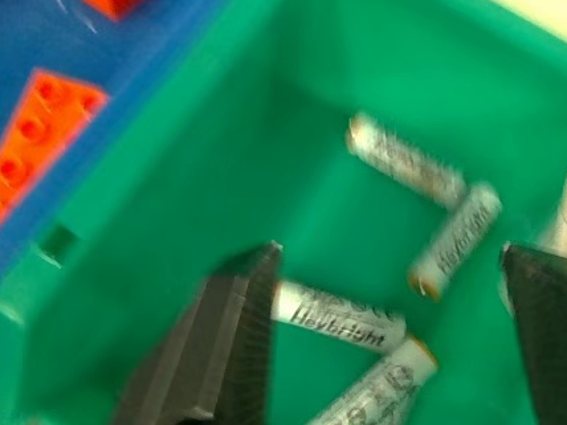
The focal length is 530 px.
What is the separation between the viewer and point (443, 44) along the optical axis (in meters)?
0.175

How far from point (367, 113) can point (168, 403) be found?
7.36 inches

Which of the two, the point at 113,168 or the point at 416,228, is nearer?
the point at 113,168

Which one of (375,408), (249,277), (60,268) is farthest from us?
(375,408)

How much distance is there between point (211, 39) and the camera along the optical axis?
0.146 meters

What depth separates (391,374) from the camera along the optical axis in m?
0.183

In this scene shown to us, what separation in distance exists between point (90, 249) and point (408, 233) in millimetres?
133

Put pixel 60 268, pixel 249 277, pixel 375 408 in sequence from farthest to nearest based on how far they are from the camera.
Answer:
pixel 375 408
pixel 60 268
pixel 249 277

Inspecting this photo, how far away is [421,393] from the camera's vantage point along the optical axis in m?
0.185

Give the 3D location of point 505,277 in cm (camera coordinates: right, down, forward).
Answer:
(4.2, 1.2, 9.7)

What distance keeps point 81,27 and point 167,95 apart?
10.6 cm

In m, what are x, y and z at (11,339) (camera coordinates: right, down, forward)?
(-0.058, 0.027, 0.114)

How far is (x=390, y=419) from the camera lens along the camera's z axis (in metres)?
0.178

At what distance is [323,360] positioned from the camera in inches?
7.56

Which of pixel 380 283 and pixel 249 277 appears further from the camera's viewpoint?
pixel 380 283

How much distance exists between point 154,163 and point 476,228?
0.136 metres

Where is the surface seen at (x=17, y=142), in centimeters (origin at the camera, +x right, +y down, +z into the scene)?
(-9.3, -2.5, 18.8)

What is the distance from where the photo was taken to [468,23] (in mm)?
162

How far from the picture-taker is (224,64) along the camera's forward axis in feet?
0.472

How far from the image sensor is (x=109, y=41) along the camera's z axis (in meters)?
0.217

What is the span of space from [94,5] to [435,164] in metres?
0.157
